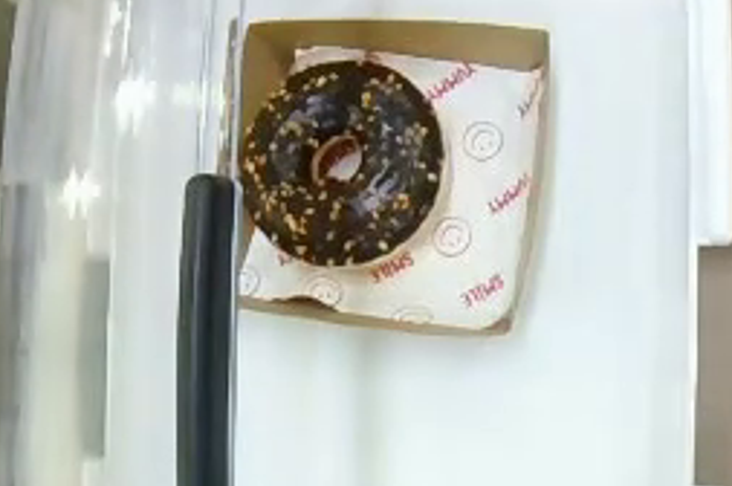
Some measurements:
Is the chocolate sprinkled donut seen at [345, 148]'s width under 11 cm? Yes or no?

Yes.

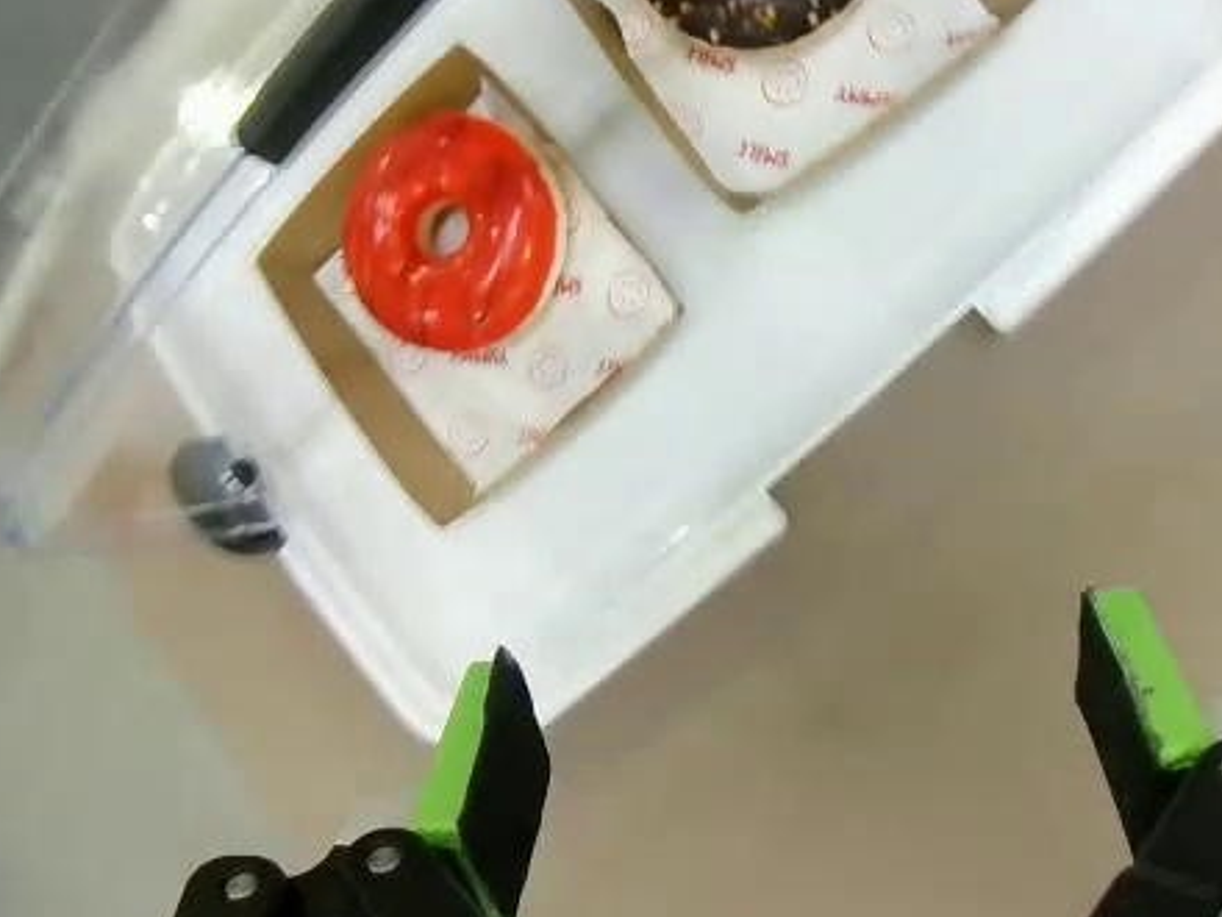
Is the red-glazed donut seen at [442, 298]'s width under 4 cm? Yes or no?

No.

